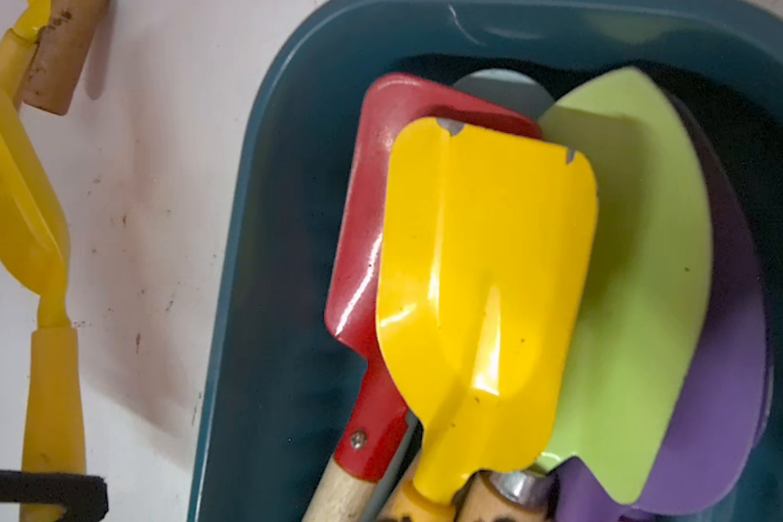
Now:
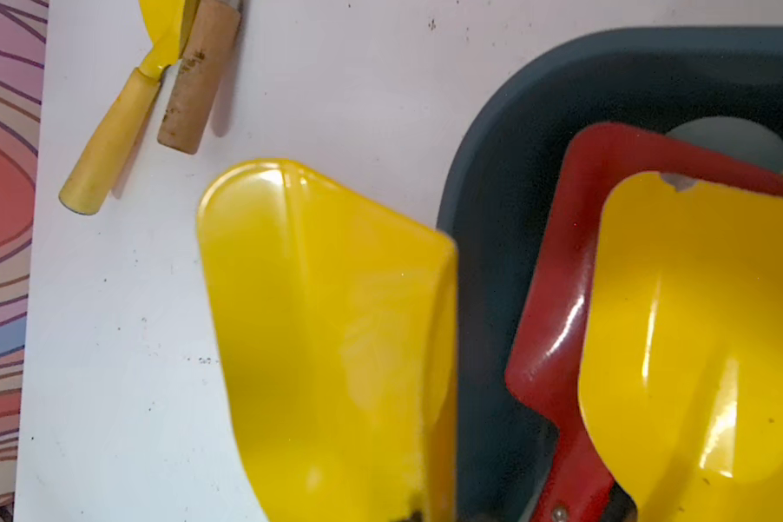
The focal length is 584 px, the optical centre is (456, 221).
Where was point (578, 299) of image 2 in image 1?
[377, 239]
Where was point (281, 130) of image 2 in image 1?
[148, 91]
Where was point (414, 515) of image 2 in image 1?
on the gripper
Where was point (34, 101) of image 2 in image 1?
out of view
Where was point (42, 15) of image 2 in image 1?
out of view
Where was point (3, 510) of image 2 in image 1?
out of view
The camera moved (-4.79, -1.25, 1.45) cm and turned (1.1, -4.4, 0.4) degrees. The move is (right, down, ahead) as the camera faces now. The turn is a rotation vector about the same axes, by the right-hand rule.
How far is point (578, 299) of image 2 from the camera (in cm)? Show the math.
Same point in image 1: (377, 239)
Lens distortion: small
Corrected for the turn = (377, 239) rotated by (-1.1, 4.4, -0.4) degrees = (422, 250)
Shift in x = 422 − 578 = -156 px
Pixels from centre = 422 − 456 = -34 px
Depth = (focal length × move right − pixels from centre × move ahead) / shift = (584 × (-4.79) − (-34) × 1.45) / (-156) = (-2797.36 − (-49.3)) / (-156) = -2748.06 / (-156) = 17.6 cm
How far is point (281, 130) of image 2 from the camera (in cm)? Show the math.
Same point in image 1: (148, 91)
Lens distortion: small, but non-square pixels can throw off triangulation
Estimated depth ≈ 31.7 cm
